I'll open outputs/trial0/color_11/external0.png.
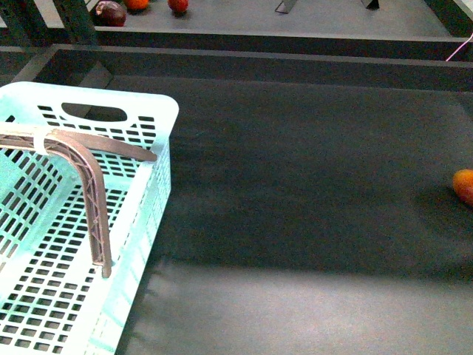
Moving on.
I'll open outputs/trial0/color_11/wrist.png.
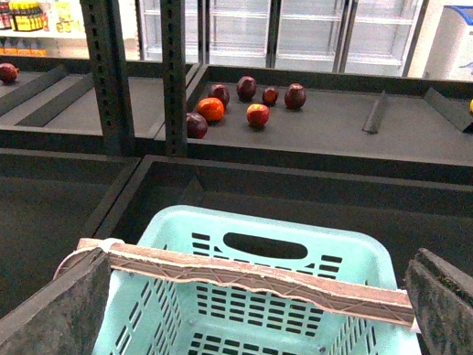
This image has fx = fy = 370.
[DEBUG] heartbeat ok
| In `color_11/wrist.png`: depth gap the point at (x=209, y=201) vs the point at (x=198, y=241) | 0.346 metres |
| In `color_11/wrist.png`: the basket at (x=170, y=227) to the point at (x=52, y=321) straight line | 0.386 metres |
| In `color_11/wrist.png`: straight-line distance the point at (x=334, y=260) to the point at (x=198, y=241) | 0.174 metres |
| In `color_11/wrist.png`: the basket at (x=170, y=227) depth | 0.451 metres |
